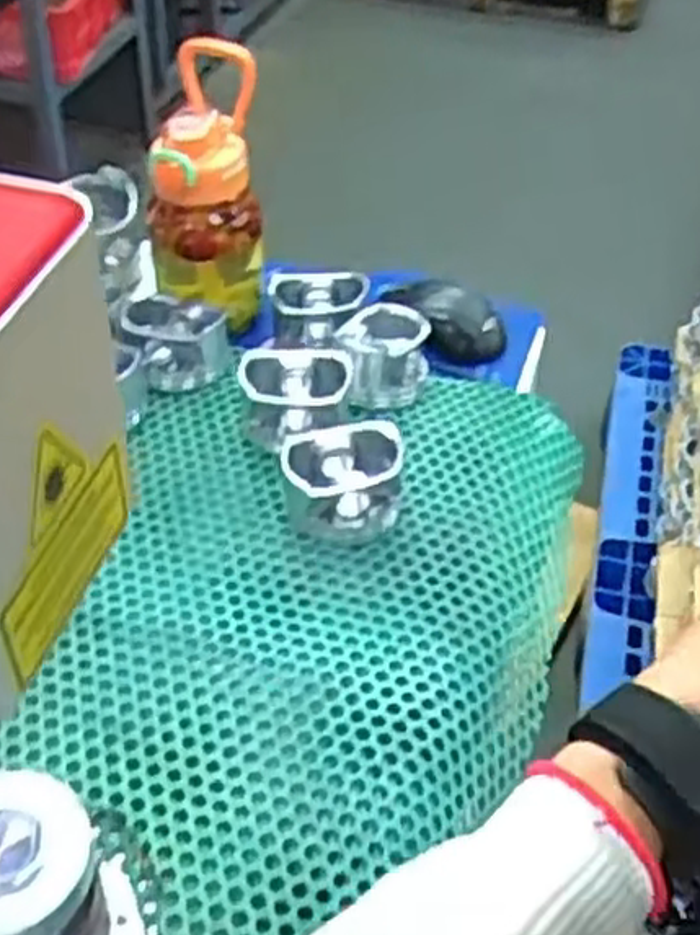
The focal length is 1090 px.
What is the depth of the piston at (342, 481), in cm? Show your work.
Endpoints: (279, 470), (404, 470)
Real size ≈ 8.0 cm
Apparent size = 404 − 279 = 125 px
Depth = focal length × real size / apparent size = 1090 × 8.0 / 125 = 69.8 cm
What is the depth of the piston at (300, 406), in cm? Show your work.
Endpoints: (237, 379), (352, 379)
Real size ≈ 8.0 cm
Apparent size = 352 − 237 = 115 px
Depth = focal length × real size / apparent size = 1090 × 8.0 / 115 = 75.8 cm
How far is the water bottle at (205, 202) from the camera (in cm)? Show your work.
Endpoints: (231, 42), (231, 332)
Real size ≈ 22.1 cm
Apparent size = 332 − 42 = 290 px
Depth = focal length × real size / apparent size = 1090 × 22.1 / 290 = 83.1 cm
